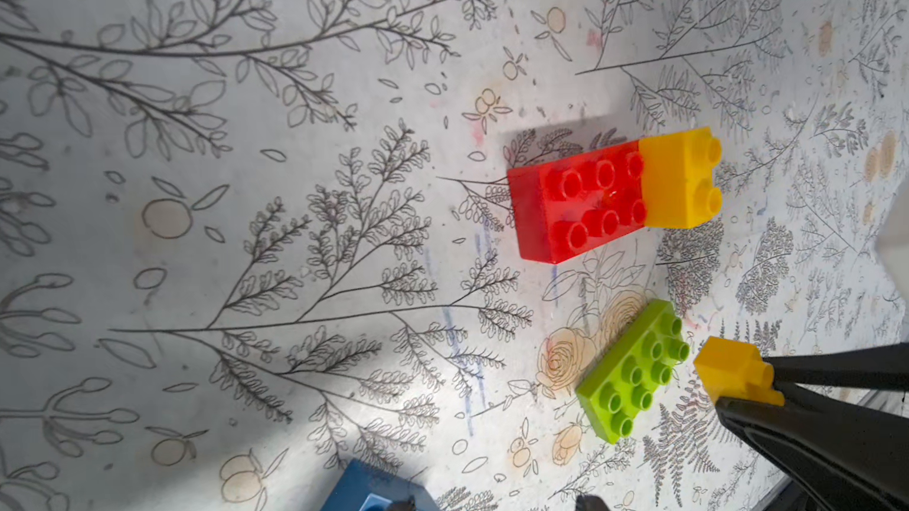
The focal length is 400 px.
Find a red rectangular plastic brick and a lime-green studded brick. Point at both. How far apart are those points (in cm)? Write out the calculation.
Red rectangular plastic brick: at (575, 199), depth ≈ 13.8 cm
Lime-green studded brick: at (634, 369), depth ≈ 17.8 cm
Offset in the image plane ≈ 7.1 cm
Depth offset = 17.8 - 13.8 = 4.0 cm
Total distance = sqrt(offset in the image plane^2 + depth offset^2) = sqrt(7.1^2 + 4.0^2) = 8.1 cm
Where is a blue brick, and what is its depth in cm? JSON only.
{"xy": [366, 489], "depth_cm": 11.5}
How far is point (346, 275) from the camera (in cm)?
11.8
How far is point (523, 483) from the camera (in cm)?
17.1
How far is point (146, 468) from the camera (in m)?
0.098
